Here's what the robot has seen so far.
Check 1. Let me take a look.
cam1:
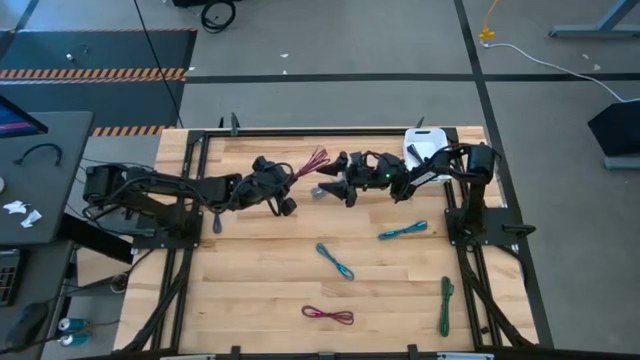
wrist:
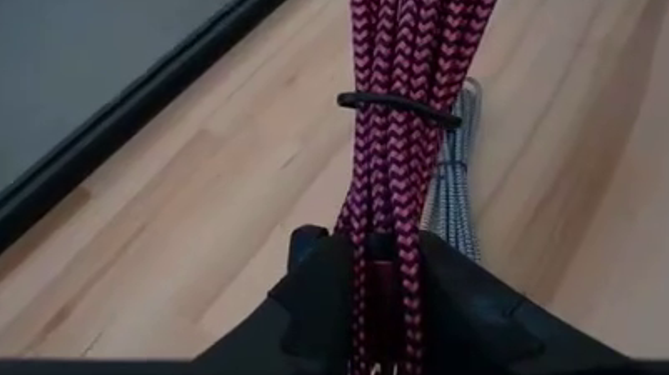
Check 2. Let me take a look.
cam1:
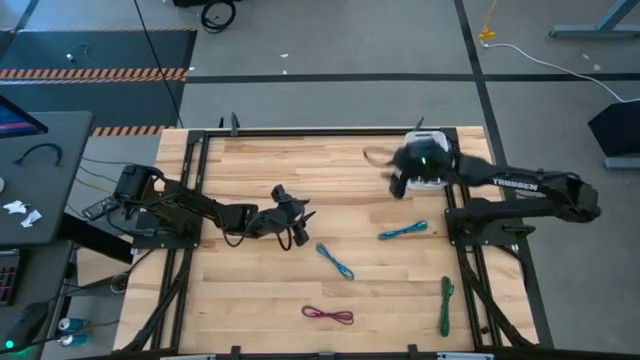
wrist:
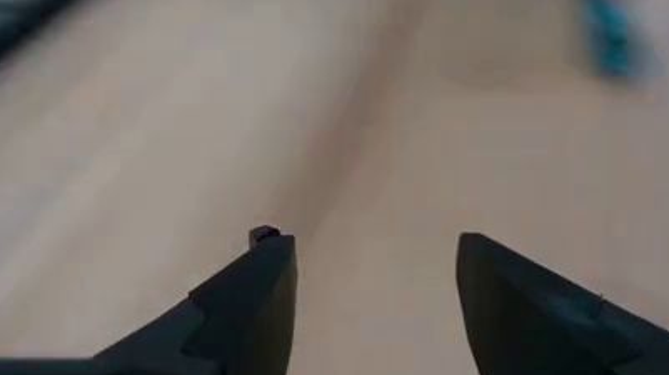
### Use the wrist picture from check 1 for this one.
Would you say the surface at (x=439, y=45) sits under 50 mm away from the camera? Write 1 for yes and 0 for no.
0

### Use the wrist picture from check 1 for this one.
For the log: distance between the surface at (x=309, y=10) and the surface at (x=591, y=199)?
253 mm

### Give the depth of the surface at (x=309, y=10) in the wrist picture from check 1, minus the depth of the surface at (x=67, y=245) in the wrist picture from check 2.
158 mm

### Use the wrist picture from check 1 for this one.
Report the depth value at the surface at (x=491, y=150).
314 mm

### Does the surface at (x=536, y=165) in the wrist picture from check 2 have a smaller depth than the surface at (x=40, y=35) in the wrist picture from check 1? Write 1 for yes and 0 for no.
1

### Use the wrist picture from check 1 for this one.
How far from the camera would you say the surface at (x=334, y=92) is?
361 mm

